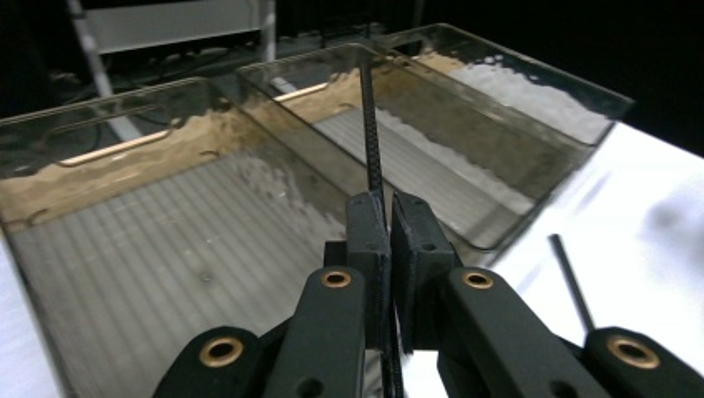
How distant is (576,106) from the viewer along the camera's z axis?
16.77 inches

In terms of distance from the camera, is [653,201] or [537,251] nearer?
[537,251]

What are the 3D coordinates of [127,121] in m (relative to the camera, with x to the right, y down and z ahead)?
(-0.176, -0.060, 0.281)

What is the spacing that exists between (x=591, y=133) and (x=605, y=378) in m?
0.46

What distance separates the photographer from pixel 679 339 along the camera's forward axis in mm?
267

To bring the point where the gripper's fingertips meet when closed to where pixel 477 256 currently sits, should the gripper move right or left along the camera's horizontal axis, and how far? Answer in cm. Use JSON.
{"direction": "right", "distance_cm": 6.1}

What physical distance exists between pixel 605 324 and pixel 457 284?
27.3 centimetres

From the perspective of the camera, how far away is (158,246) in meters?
0.26

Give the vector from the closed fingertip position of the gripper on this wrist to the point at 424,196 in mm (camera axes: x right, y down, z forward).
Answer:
(60, -8, 230)

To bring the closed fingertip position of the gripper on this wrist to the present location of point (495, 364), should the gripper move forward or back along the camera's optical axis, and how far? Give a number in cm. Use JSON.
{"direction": "back", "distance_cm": 6.0}

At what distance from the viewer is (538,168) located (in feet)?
1.01

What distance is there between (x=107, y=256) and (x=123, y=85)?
159.0 cm

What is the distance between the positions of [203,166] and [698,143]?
845mm

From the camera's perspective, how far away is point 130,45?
1283 millimetres

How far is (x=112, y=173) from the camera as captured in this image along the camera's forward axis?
292mm

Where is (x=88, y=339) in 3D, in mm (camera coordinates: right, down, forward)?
(-154, 83, 210)

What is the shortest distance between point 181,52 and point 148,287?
1852 millimetres

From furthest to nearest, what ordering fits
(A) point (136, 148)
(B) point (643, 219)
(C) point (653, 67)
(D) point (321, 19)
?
1. (D) point (321, 19)
2. (C) point (653, 67)
3. (B) point (643, 219)
4. (A) point (136, 148)

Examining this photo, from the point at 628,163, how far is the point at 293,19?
2.08 metres

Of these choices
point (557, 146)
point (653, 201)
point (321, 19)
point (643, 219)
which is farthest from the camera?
point (321, 19)

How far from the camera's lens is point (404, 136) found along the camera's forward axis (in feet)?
1.34

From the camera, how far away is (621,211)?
37.0cm

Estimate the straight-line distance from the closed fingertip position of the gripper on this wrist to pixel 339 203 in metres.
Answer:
0.12

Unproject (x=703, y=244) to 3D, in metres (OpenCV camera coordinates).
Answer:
(0.346, 0.046, 0.350)

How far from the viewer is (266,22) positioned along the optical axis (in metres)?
1.50

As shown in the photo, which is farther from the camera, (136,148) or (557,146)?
(557,146)

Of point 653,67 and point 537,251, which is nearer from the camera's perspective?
point 537,251
